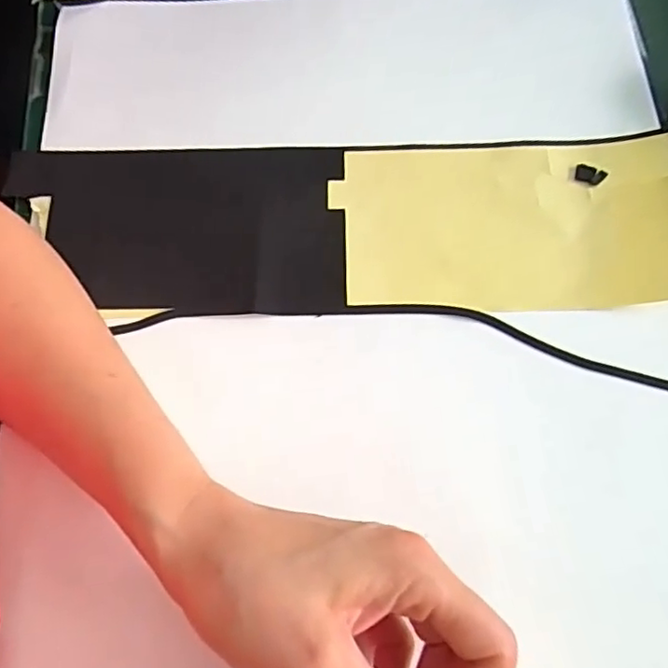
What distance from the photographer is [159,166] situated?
0.37 meters

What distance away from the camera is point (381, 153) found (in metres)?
0.37

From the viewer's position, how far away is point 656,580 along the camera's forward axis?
0.29 metres

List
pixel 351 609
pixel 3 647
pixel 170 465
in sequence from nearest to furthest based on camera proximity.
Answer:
pixel 351 609 < pixel 170 465 < pixel 3 647

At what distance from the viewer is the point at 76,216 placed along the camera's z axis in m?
0.36

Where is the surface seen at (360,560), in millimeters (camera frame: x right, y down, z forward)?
(9, 78, 212)

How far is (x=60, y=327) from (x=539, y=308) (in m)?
0.24

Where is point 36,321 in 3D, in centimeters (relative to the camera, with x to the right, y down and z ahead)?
(-12.9, -0.5, 26.6)

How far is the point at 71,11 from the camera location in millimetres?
405

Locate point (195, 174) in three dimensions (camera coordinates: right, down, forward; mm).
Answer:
(-84, -96, 369)

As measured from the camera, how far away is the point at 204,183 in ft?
1.21

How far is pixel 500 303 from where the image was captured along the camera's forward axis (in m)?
0.33

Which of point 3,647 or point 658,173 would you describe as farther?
point 658,173

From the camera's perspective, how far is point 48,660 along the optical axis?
0.27 m

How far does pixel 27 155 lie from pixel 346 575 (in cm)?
30.6

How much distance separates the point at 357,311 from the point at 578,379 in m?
0.12

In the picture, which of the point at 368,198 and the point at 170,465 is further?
the point at 368,198

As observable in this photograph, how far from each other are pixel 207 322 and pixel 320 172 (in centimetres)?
11.5

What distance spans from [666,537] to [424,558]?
155 mm

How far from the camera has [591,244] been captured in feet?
1.12

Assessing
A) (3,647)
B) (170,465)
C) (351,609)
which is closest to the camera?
(351,609)

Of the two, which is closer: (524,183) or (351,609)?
(351,609)

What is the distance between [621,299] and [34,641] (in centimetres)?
33.2
